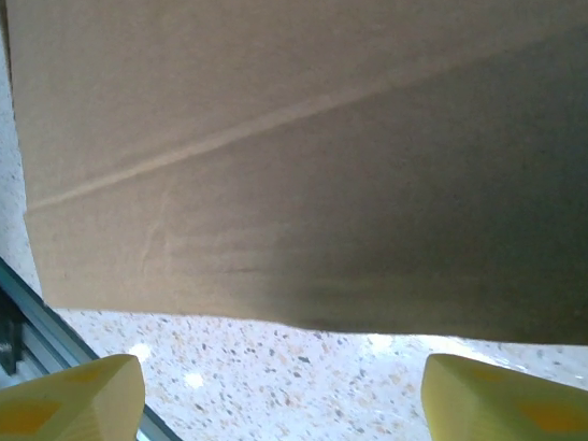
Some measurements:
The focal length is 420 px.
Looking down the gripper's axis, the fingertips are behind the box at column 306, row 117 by 94 millimetres.
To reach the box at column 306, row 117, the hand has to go right.
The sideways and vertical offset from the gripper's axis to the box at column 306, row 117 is 10 millimetres right and 35 millimetres up.
